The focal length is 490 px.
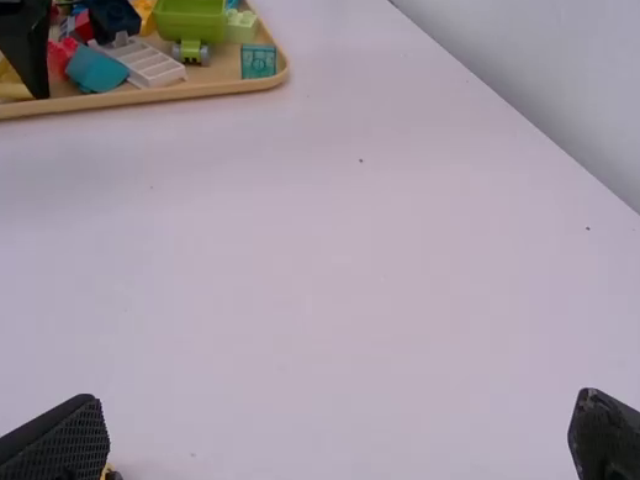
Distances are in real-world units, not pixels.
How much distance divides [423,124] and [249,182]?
0.174 meters

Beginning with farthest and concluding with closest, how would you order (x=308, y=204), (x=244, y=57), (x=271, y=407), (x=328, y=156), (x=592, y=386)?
(x=244, y=57), (x=328, y=156), (x=308, y=204), (x=592, y=386), (x=271, y=407)

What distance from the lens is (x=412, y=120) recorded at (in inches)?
17.04

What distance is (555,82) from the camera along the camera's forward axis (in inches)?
17.47

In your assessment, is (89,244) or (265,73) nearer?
(89,244)

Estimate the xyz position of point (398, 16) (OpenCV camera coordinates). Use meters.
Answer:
(0.100, -0.284, 0.611)

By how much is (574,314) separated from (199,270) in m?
0.229

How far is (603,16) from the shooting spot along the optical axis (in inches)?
15.24

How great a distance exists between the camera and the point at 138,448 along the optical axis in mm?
218

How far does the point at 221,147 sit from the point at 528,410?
0.281 metres

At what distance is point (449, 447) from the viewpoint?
0.227 meters

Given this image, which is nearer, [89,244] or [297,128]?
[89,244]

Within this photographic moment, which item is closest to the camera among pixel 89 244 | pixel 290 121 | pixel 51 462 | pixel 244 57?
pixel 51 462

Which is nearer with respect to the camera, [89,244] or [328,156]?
[89,244]

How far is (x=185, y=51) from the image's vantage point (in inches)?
17.85

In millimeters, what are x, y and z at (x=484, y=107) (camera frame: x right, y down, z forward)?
(158, -127, 460)

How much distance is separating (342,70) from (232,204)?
228mm

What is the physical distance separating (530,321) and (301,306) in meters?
0.136

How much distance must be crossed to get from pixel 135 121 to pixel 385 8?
0.387 meters

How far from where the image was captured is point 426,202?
13.87 inches

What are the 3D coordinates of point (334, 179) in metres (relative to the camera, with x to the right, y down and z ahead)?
(0.011, -0.045, 0.365)

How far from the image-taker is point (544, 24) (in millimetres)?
443

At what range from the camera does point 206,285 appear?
286mm
